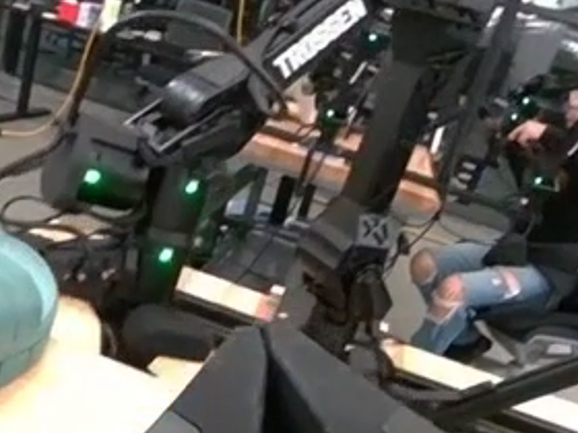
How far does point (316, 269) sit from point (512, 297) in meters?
1.796

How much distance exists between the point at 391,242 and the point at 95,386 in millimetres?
397

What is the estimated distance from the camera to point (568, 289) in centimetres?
239.3

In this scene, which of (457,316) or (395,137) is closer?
(395,137)

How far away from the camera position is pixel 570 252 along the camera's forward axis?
242.5 cm

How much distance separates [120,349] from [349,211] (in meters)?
0.270

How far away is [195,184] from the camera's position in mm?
526

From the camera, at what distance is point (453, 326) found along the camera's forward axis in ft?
7.611

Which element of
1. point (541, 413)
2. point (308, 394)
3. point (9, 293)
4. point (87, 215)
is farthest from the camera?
point (541, 413)

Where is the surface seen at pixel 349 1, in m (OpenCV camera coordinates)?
(0.048, -0.176, 0.562)

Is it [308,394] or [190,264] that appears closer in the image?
[308,394]

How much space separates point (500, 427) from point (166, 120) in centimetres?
47.5

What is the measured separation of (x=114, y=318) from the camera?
1.690ft

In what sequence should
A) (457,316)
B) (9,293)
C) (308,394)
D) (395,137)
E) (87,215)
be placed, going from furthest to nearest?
(457,316) > (395,137) > (87,215) > (9,293) > (308,394)

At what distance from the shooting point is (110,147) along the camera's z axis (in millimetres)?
498

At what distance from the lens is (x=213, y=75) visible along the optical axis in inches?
21.20

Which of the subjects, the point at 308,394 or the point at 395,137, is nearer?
the point at 308,394

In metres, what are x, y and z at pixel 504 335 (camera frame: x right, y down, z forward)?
(0.753, 0.422, 2.455)

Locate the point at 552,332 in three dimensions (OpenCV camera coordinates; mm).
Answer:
(910, 410, 2445)

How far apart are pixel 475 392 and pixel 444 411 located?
38 millimetres

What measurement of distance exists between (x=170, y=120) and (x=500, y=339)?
2.169 metres

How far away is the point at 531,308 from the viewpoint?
237.0 centimetres

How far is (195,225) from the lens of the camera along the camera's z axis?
1.758 feet
